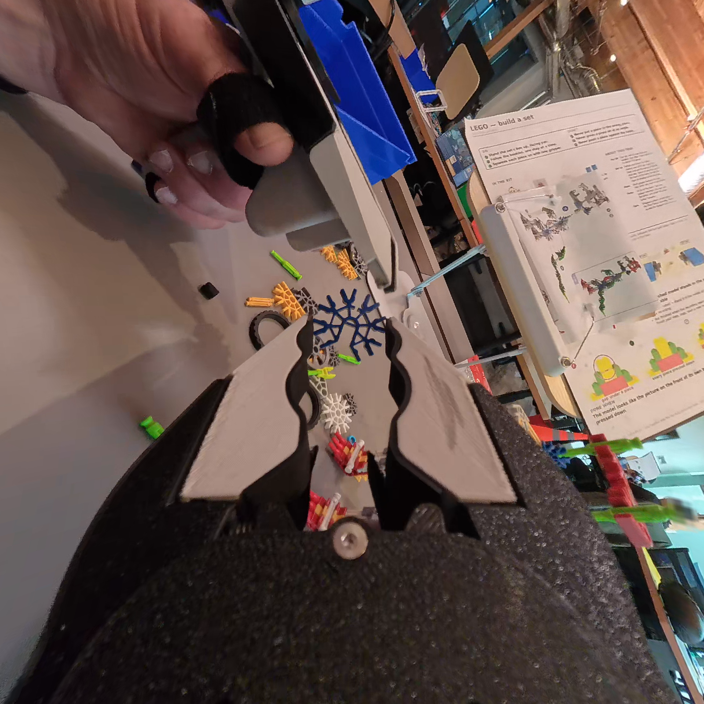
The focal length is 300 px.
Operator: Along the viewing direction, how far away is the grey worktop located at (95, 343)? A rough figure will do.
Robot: 157 mm.
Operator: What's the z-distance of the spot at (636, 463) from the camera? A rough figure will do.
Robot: 3677 mm.
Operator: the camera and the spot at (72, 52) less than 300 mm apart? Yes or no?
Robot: Yes.
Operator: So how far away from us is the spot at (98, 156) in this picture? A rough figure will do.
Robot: 190 mm.
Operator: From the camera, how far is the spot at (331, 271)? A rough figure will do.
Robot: 355 mm.
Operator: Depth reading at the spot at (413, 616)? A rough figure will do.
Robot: 43 mm.
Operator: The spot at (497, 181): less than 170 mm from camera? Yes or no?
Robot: No.
